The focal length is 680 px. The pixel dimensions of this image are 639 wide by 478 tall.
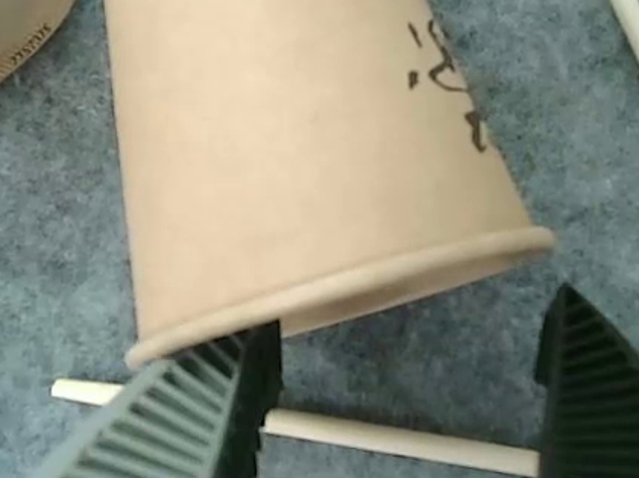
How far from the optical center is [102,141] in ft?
0.554

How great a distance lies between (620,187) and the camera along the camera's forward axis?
0.543 ft

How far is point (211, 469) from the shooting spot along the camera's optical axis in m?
0.088

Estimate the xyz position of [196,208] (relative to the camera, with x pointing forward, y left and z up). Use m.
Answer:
(0.103, 0.018, 0.005)

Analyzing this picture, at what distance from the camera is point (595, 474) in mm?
82

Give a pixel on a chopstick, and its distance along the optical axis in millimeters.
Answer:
(393, 443), 161 millimeters

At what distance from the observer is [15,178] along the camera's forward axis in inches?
6.68

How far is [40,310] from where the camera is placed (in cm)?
16.8

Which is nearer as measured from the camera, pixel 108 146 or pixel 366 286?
pixel 366 286

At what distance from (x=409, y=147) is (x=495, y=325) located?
0.080m

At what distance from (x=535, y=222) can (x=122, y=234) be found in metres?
0.100

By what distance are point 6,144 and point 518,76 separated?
126 mm

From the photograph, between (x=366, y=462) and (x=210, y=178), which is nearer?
(x=210, y=178)

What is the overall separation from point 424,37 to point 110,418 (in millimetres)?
75

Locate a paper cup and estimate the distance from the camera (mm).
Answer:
[273, 108], 101 mm

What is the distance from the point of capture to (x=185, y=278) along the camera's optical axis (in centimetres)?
10.1

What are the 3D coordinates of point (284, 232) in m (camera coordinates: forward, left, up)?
(0.096, 0.005, 0.001)

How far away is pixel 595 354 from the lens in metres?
0.105
